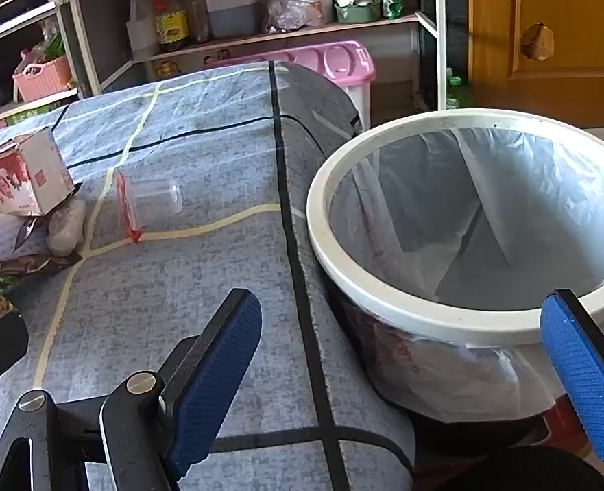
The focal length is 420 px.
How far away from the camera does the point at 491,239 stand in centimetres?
38.4

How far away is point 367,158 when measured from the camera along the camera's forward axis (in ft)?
1.110

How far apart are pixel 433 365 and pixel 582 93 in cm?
137.6

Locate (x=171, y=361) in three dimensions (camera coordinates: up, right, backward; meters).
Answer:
(-0.026, -0.030, -0.090)

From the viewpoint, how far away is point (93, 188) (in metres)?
0.352

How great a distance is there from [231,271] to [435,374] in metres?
0.127

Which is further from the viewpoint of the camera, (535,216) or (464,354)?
(535,216)

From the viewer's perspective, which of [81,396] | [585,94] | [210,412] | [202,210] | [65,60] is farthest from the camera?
[585,94]

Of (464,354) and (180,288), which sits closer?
(464,354)

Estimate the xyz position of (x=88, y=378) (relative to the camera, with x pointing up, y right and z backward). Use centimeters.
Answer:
(-7.3, -11.8, -19.9)

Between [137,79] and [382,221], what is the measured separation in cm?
133.0

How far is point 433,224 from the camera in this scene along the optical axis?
40.5 centimetres

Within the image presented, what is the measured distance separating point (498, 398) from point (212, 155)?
287mm

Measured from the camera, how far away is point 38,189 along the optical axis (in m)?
0.250

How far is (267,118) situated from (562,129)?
10.88 inches

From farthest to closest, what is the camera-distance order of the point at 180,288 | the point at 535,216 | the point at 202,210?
1. the point at 535,216
2. the point at 202,210
3. the point at 180,288

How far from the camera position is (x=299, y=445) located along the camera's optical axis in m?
0.162

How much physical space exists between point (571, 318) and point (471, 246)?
1.101 feet

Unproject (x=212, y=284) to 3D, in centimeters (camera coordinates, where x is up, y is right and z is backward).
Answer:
(-2.3, -5.2, -24.0)

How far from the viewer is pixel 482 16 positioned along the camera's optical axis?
1.021 metres

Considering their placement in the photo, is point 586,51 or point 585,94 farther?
point 585,94

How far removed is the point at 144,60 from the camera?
1288mm

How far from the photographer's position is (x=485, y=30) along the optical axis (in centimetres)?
104.9
